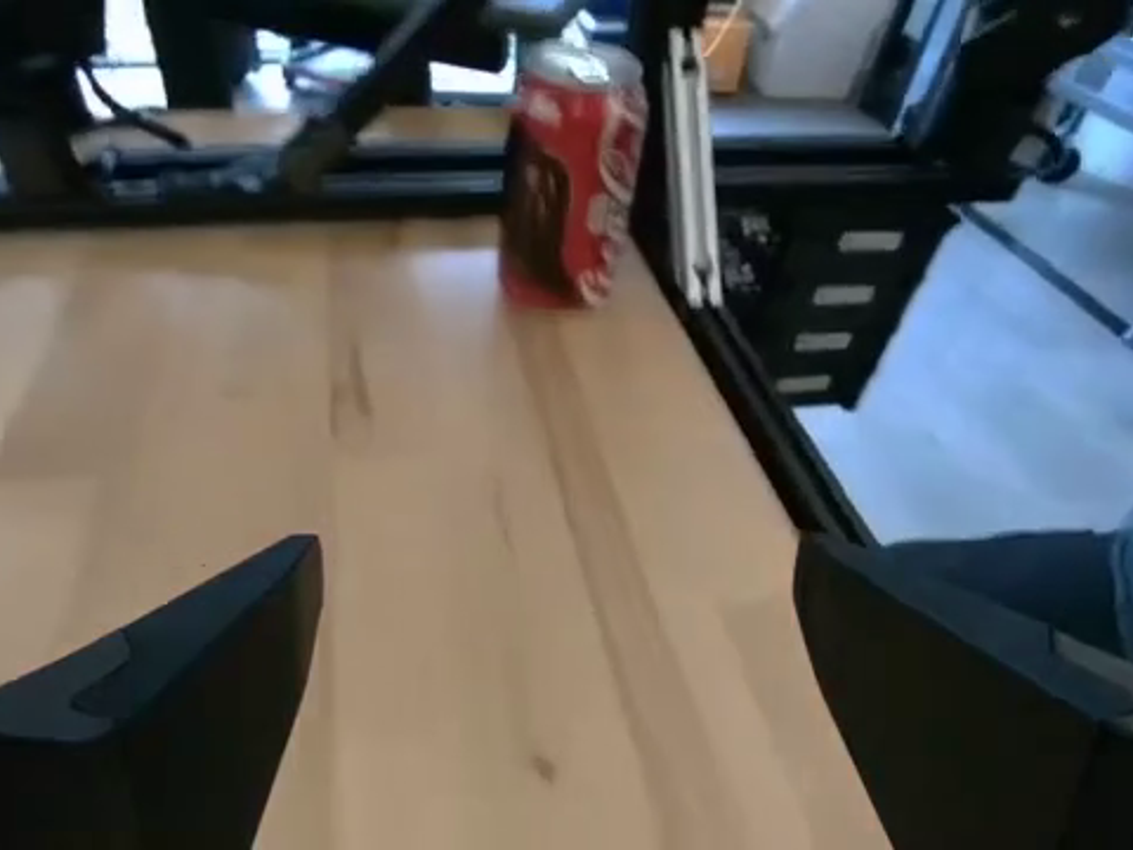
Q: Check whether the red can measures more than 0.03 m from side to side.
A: yes
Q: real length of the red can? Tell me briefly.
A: The real-world length of the red can comes to approximately 0.12 m.
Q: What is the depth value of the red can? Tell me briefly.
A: In this image, the depth of the red can is roughly 0.34 m.
